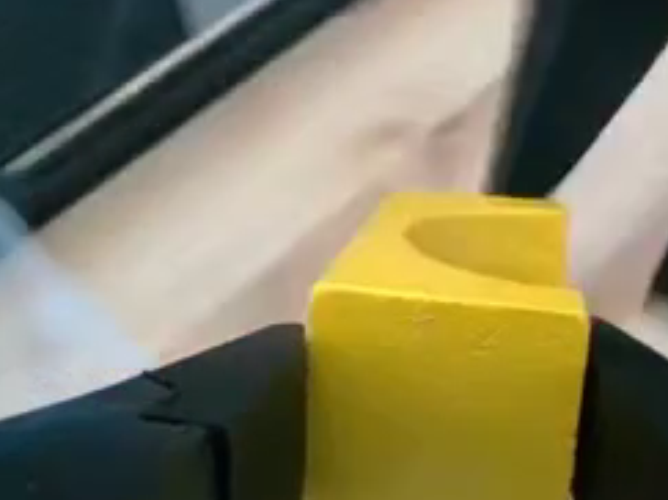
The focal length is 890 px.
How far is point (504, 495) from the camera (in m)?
0.095
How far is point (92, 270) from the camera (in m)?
0.411
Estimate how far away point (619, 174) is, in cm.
41.7
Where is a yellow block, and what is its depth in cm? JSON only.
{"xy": [449, 309], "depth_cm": 9.4}
